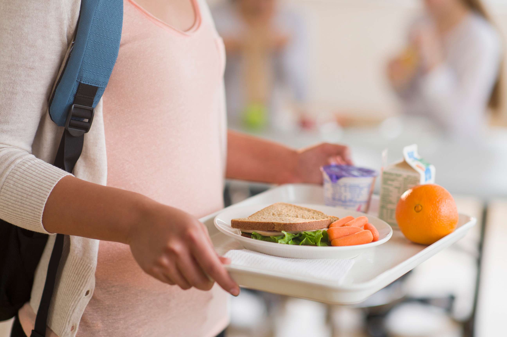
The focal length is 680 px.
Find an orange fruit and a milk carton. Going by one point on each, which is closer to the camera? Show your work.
Orange fruit: at (426, 213), depth ≈ 85.7 cm
Milk carton: at (402, 180), depth ≈ 95.5 cm
Comparison: 85.7 < 95.5
Closer to the camera: orange fruit
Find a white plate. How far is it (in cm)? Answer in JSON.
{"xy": [300, 249], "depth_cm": 78.6}
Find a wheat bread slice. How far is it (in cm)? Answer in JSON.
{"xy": [284, 218], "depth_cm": 85.4}
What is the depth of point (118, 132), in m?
0.851
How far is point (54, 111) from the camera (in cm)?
77.1
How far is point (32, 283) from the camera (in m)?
0.887
